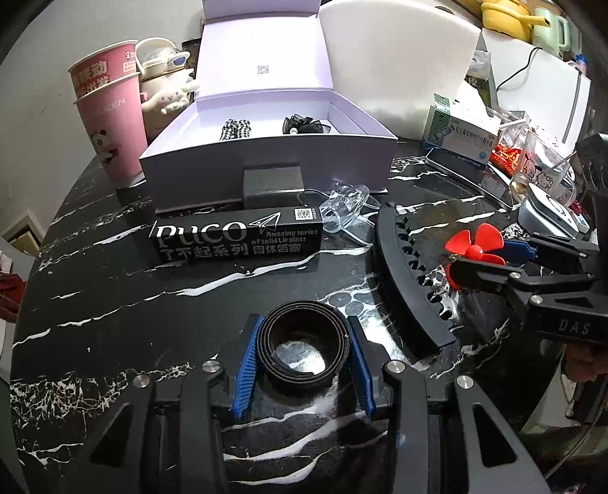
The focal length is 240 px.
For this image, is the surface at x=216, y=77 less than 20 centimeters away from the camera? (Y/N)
N

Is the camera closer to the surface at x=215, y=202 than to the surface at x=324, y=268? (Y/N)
N

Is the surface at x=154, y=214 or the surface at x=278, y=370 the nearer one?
surface at x=278, y=370

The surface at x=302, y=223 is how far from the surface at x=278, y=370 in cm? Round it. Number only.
9

